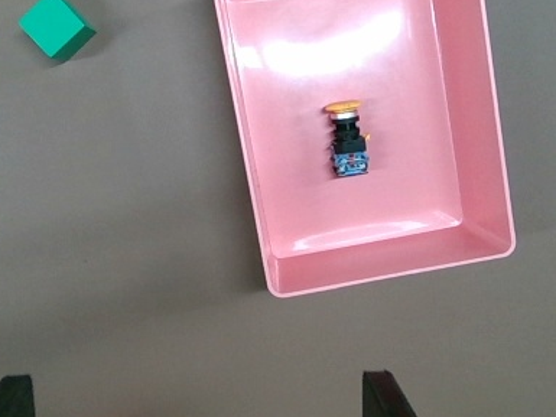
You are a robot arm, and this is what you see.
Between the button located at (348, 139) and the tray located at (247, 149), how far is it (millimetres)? It comes to 122 mm.
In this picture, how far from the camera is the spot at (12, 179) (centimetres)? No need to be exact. About 61 cm.
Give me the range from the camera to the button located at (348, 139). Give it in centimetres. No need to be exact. The button located at (348, 139) sits about 60 cm away.
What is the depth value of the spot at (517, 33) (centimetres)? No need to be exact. The camera is 61 cm from the spot at (517, 33).
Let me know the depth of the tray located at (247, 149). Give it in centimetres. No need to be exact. I'd estimate 54 cm.
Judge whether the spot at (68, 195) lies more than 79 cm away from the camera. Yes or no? No.
